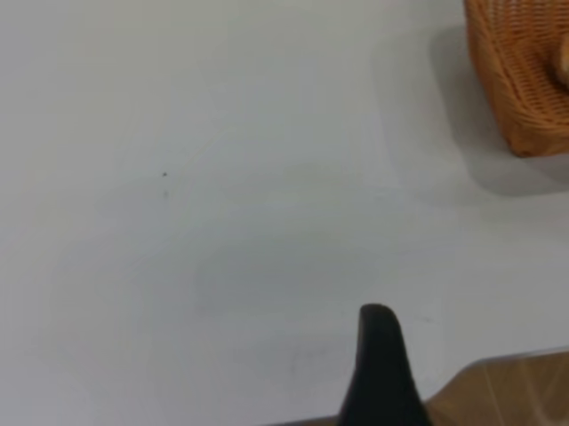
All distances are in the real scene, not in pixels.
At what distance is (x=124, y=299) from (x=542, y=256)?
0.343 metres

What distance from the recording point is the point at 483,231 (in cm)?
46.2

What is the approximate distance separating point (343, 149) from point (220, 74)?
15.1 cm

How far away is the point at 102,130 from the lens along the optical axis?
52.1cm

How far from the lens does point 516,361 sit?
0.413m

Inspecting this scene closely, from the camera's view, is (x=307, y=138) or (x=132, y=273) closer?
(x=132, y=273)

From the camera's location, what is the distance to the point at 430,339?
0.422 m

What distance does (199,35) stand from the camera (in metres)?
0.571

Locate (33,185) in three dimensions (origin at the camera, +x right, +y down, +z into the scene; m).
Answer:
(-0.232, -0.031, 0.497)

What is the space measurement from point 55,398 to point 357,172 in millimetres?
307

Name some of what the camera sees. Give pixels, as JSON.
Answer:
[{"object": "basket", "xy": [525, 89]}]

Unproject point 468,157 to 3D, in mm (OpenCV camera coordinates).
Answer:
(161, -56, 495)

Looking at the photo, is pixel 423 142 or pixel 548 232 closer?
pixel 548 232

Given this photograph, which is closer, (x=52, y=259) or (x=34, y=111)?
(x=52, y=259)

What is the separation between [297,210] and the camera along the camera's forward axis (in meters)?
0.476

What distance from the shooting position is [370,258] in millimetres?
453

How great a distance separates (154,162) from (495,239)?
1.010ft

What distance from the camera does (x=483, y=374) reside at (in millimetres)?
409
